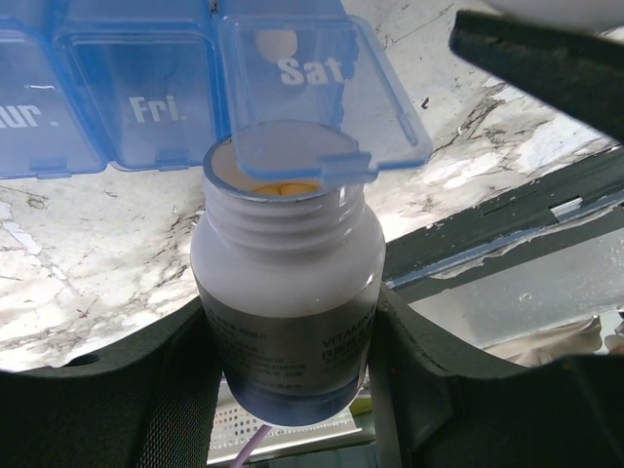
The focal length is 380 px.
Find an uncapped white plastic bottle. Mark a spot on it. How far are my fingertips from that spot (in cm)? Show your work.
Where the fingertips would meet: pixel (297, 286), depth ~ 14.9 cm
Uncapped white plastic bottle: pixel (288, 283), depth ~ 8.3 cm
Forward = object depth - fingertip depth = 8.3 - 14.9 = -6.6 cm
Right of the fingertips ~ 0.1 cm
Down from the fingertips ~ -0.9 cm
Total distance = sqrt(forward**2 + right**2 + down**2) = sqrt((-6.6)**2 + 0.1**2 + (-0.9)**2) = 6.7 cm
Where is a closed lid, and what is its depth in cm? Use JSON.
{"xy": [146, 107], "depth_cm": 8.2}
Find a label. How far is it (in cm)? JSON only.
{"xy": [343, 336], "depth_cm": 9.6}
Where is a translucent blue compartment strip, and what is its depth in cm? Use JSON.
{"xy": [127, 107], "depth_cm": 8.1}
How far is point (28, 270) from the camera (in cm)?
17.2
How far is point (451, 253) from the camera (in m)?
0.26
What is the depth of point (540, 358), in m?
0.89
